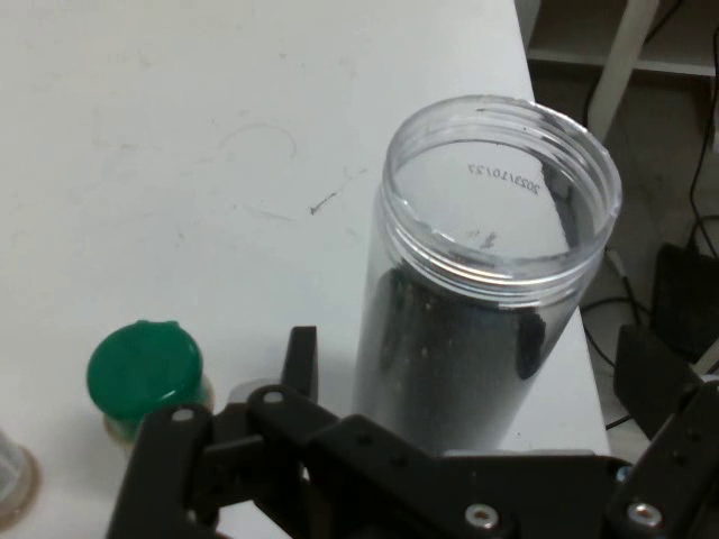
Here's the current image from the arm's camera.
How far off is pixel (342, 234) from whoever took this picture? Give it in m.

0.39 metres

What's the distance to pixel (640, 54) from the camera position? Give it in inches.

40 inches

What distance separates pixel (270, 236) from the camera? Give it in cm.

39 centimetres

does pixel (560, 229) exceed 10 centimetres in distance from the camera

yep

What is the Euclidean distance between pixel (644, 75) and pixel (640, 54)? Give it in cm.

42 centimetres

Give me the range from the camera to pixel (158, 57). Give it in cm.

48 centimetres

